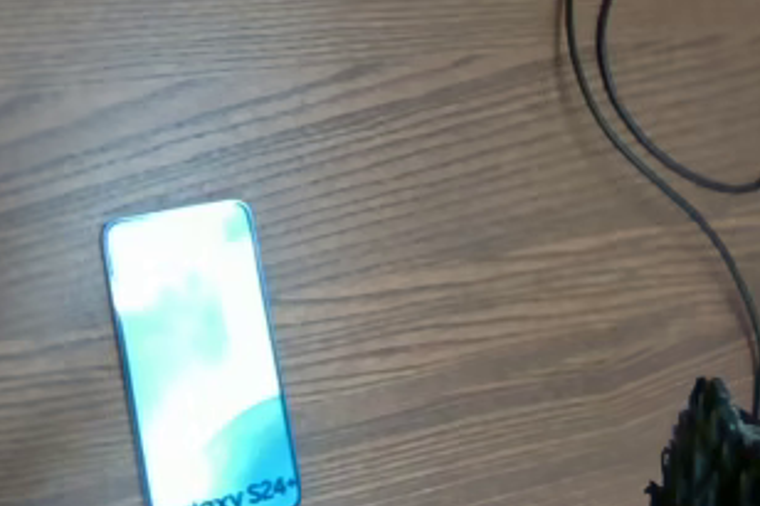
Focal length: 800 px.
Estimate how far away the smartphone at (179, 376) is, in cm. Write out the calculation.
Physical span ≈ 7.3 cm
Endpoints: (128, 385), (274, 360)
Apparent span = √((274 - 128)² + (385 - 360)²) = 148 px
Distance from the camera = focal length × physical span / apparent span = 800 × 7.3 / 148 = 39.5 cm
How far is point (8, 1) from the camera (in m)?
0.408
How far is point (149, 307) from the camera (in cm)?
39.7
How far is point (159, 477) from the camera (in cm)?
38.5
